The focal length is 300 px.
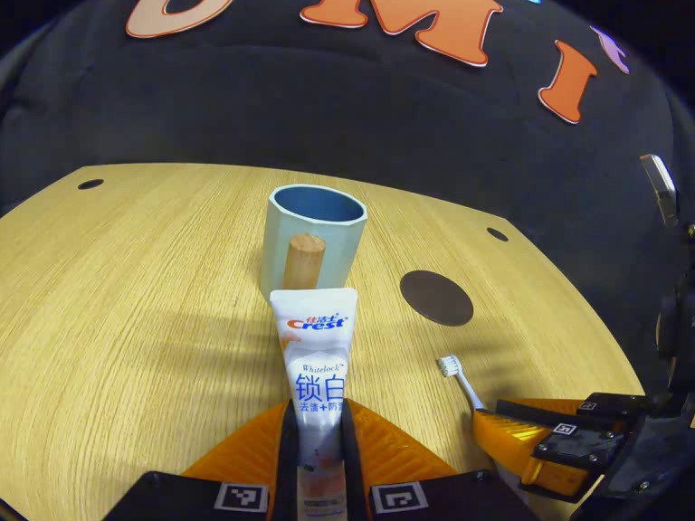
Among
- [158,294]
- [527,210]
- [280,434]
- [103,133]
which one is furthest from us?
[527,210]

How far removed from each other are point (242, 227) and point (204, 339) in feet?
0.674

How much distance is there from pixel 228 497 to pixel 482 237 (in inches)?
24.07

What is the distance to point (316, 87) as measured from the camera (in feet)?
1.508

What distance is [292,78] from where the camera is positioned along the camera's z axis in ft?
1.442

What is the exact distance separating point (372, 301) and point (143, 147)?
607mm

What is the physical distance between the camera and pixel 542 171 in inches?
23.21

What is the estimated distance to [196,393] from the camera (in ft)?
0.542

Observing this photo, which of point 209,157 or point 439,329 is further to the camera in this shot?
point 209,157

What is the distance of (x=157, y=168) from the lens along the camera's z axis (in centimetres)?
49.0

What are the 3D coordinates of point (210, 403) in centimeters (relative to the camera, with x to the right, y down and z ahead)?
(-9.5, 11.2, 16.2)

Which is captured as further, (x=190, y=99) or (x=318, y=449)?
(x=190, y=99)

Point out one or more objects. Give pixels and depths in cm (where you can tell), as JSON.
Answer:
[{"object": "pale blue faceted cup", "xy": [312, 236]}, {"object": "white soft plastic toothpaste tube", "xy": [316, 385], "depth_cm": 12.9}]

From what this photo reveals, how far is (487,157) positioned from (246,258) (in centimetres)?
58.5

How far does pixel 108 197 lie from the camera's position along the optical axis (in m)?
0.365

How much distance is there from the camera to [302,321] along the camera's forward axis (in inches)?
5.48

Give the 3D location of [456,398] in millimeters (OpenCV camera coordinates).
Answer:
(102, 136, 219)

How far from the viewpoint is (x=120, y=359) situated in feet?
0.537
